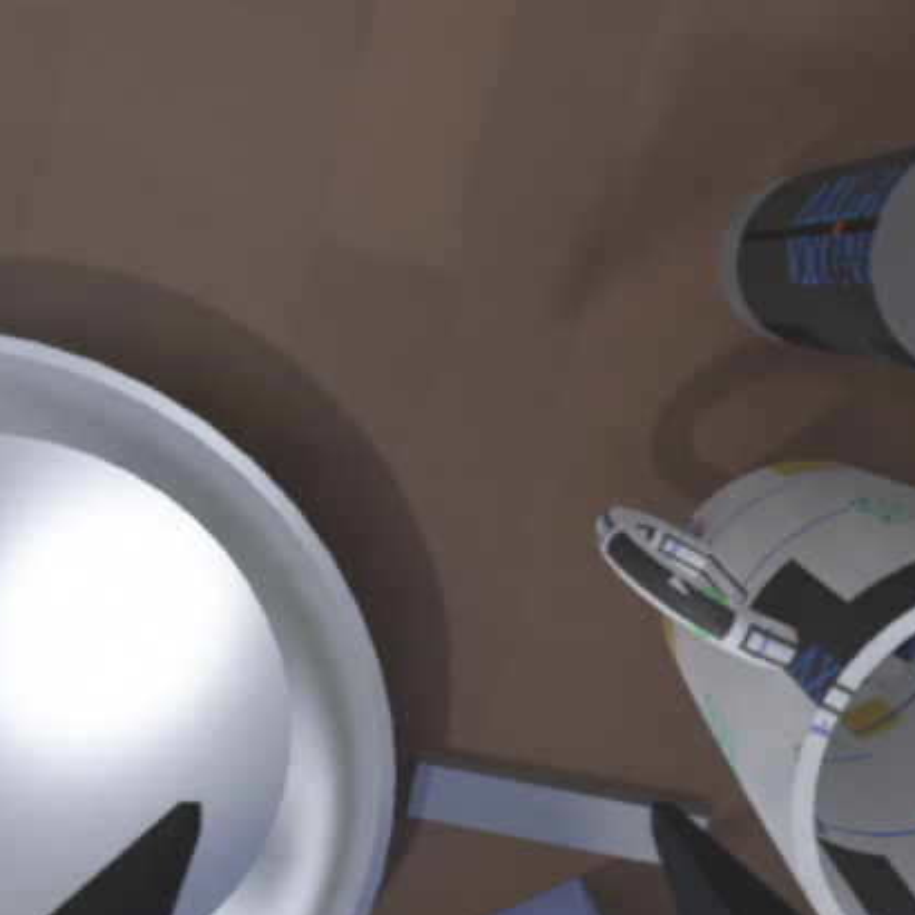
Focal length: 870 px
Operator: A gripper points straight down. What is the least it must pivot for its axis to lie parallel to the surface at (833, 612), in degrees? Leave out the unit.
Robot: 1
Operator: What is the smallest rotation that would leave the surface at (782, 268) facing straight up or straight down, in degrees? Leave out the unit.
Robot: 90
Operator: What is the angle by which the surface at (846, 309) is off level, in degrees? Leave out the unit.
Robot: 90
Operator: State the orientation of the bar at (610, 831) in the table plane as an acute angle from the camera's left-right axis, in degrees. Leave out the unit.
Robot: 12
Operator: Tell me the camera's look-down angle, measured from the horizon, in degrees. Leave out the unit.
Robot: 77
